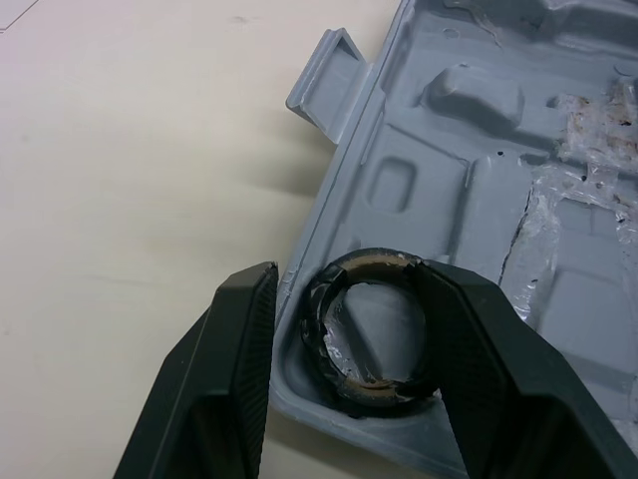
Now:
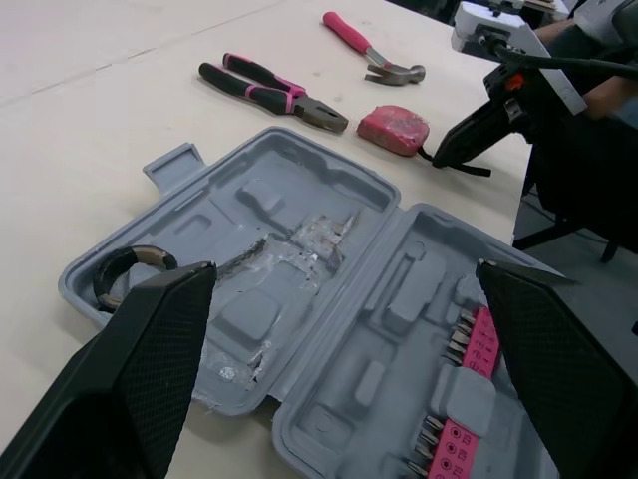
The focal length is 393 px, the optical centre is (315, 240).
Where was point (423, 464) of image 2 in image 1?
out of view
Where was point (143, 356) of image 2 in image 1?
on the gripper
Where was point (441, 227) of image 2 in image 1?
out of view
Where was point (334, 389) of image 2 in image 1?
out of view
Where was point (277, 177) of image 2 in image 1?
[467, 52]
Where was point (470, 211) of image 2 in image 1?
out of view
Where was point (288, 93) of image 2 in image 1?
out of view
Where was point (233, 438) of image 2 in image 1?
out of view
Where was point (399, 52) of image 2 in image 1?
out of view
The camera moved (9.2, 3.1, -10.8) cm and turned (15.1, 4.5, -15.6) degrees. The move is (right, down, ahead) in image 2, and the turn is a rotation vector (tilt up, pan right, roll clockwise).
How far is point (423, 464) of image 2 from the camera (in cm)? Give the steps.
Match in image 1: out of view, so can't triangulate
Depth by eye: about 17.5 cm
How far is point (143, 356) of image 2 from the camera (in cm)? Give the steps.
Match in image 1: it moves with the camera, so can't triangulate
Depth by eye: about 6.3 cm
